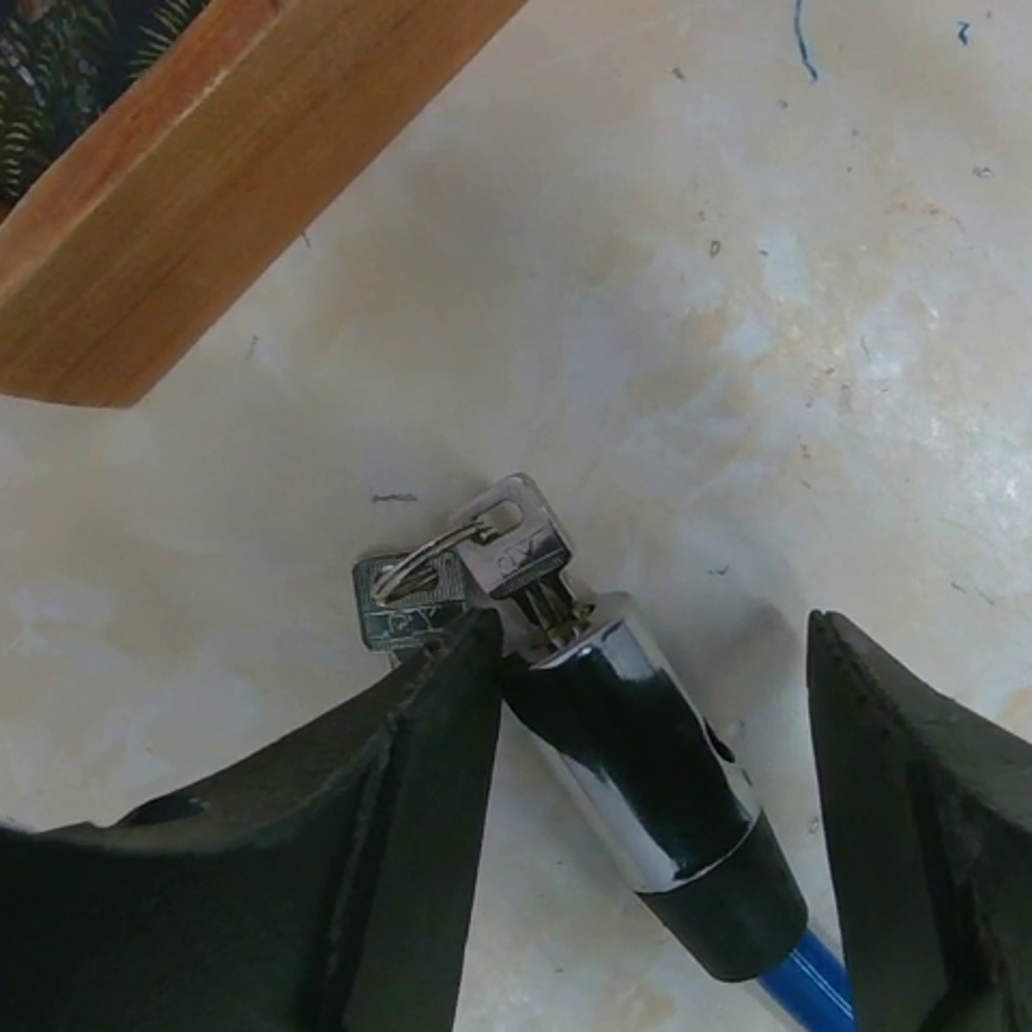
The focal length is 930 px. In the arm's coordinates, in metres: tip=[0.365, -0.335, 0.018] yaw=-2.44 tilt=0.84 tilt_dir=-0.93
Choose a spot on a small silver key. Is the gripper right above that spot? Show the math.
Small silver key: pixel (407, 622)
Going straight down, the gripper lands at: (653, 636)
Gap right in the image ≈ -0.040 m
Gap up in the image ≈ 0.002 m
Image right, in the arm's axes = (cos(yaw), sin(yaw)) = (cos(-2.44), sin(-2.44)) = (-0.764, -0.645)
Image up, in the arm's axes = (-sin(yaw), cos(yaw)) = (0.645, -0.764)
Move = gap right · image right + gap up · image up = -0.040 · (-0.764, -0.645) + 0.002 · (0.645, -0.764) = (0.032, 0.024) m
Goal = tip + move = (0.365, -0.335) + (0.032, 0.024) = (0.397, -0.311) m
Length of the move = √(0.032² + 0.024²) = 0.040 m
Lined up (within 0.02 m)? 0.040 ≥ 0.02, so no
